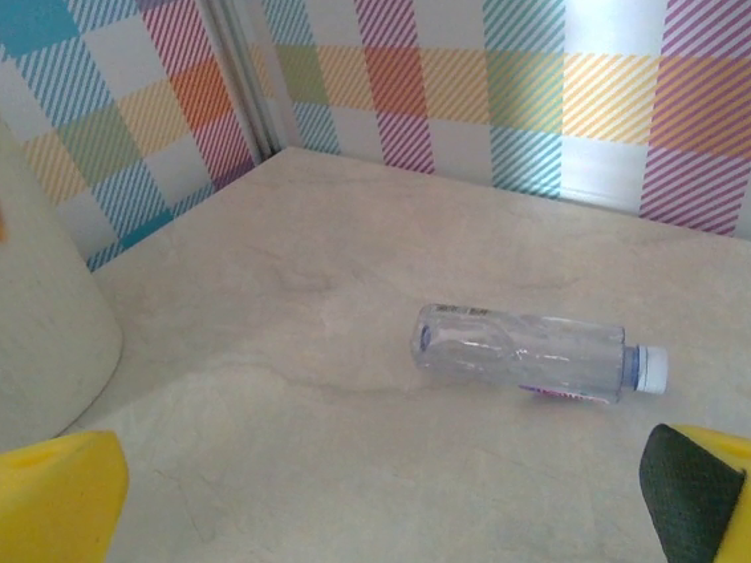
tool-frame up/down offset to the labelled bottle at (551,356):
15.7 cm down
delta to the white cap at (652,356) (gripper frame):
18.8 cm right, 14.6 cm down and 22.5 cm forward
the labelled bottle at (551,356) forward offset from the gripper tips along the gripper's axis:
23.9 cm
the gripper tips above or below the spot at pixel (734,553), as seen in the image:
above
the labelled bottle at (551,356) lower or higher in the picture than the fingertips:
higher
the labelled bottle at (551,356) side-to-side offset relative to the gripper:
12.4 cm right
